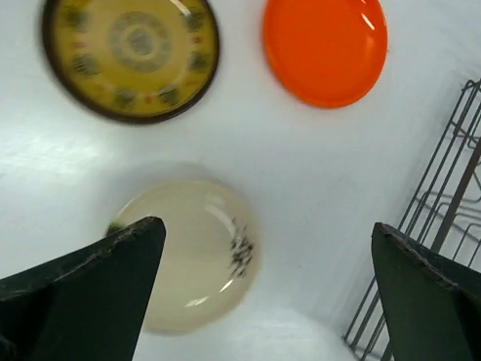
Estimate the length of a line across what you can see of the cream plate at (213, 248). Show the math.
Actual span ≈ 14.5 cm
Edges: (167, 182), (216, 318)
Apparent span = √((216 - 167)² + (318 - 182)²) = 145 px
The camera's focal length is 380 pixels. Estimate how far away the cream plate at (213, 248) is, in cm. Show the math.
Depth = focal length · actual span / apparent span = 380 · 14.5 / 145 = 38.0 cm
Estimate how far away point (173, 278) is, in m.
0.371
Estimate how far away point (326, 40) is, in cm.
41.0
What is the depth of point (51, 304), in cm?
7.8
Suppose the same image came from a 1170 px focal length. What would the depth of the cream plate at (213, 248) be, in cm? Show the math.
Depth = focal length · actual span / apparent span = 1170 · 14.5 / 145 = 117.0 cm
